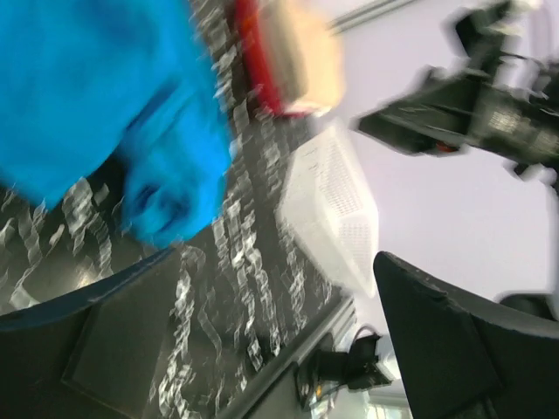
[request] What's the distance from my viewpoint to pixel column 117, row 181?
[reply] About 0.346 meters
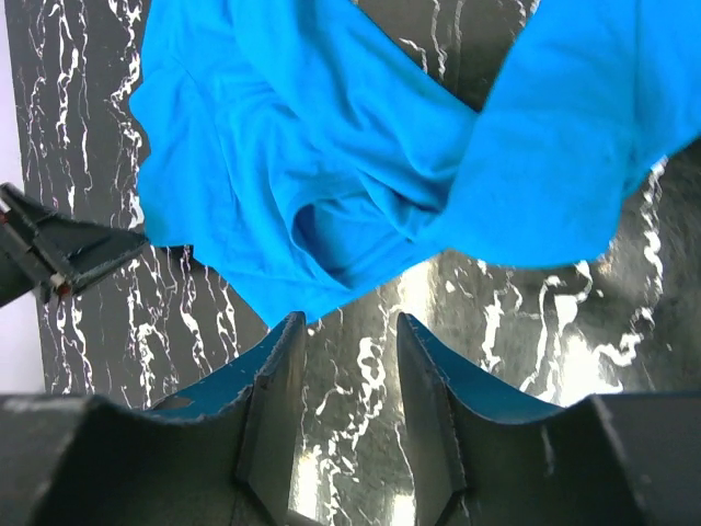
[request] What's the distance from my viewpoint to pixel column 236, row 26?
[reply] About 0.334 meters
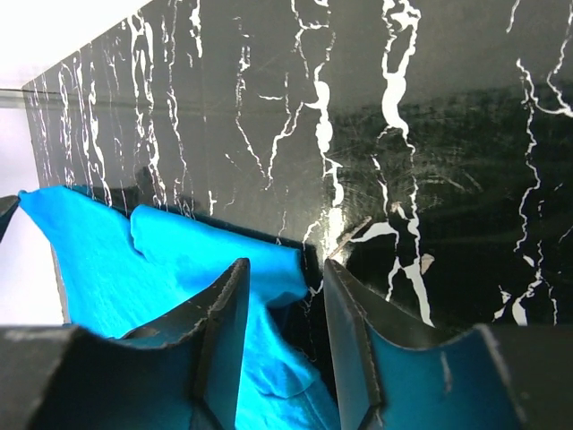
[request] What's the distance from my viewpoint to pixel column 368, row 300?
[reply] About 0.096 meters
